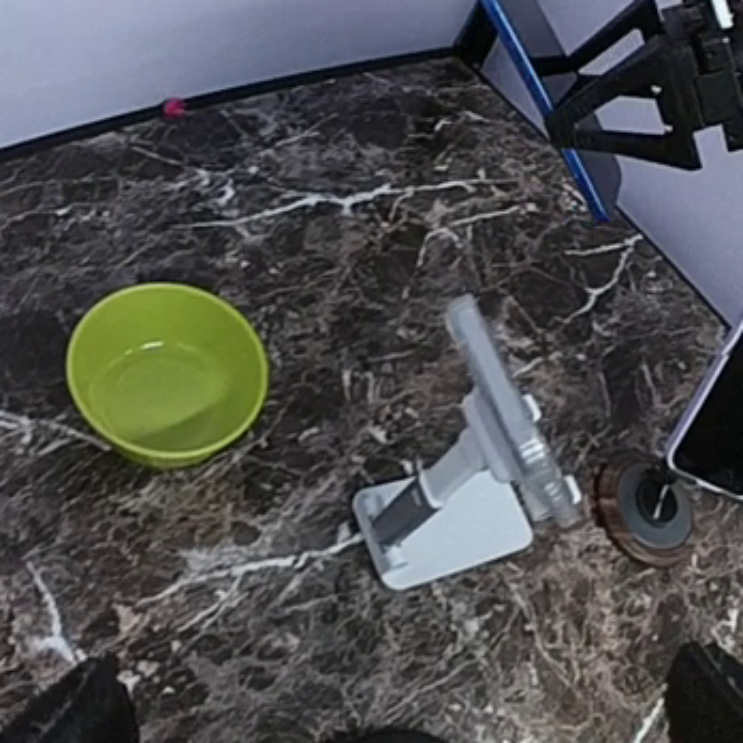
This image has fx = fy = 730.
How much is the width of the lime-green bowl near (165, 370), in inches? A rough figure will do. 4 in
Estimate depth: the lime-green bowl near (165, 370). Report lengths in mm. 433 mm
